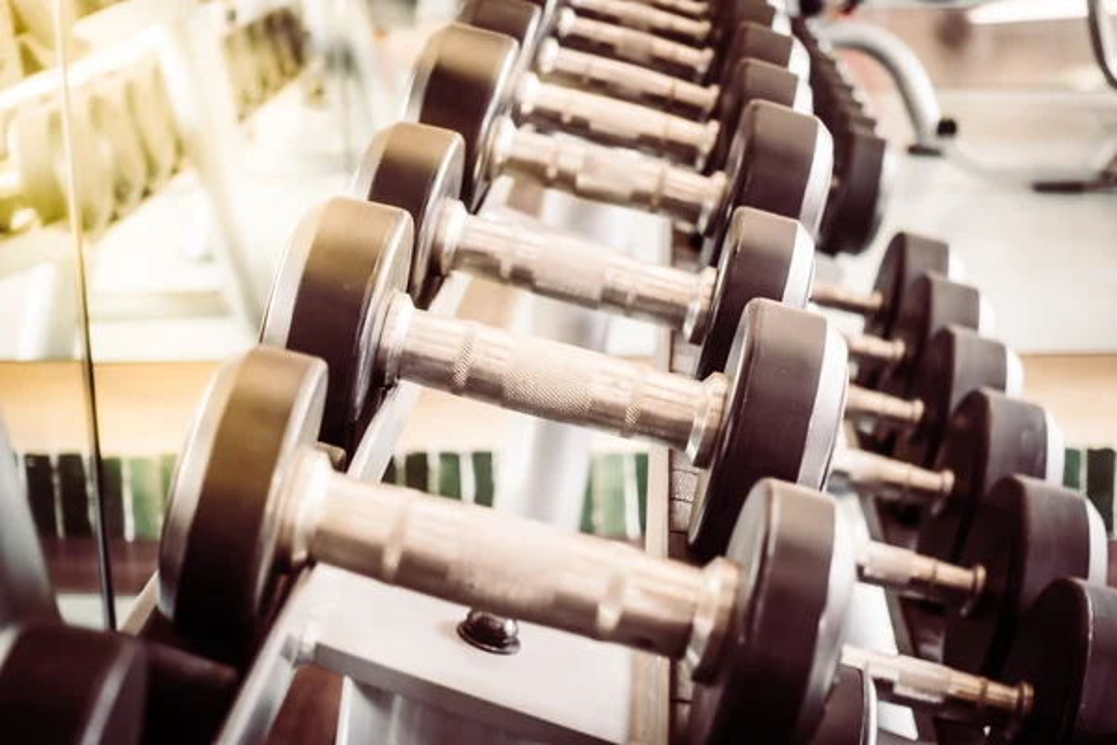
the silver metal bar at [551, 379] - width (metres): 0.03
the round weight plate at [233, 496] maximum length (metres): 0.10
the knurled grip at [511, 565] longest visible dimension (metres): 0.13
the round weight plate at [233, 496] camera depth (metres): 0.54
the knurled grip at [511, 565] width (metres): 0.03
the silver metal bar at [551, 379] real-world length (metres): 0.13
3D distance between the silver metal bar at [551, 379] and the knurled grip at [511, 565] (metres): 0.10
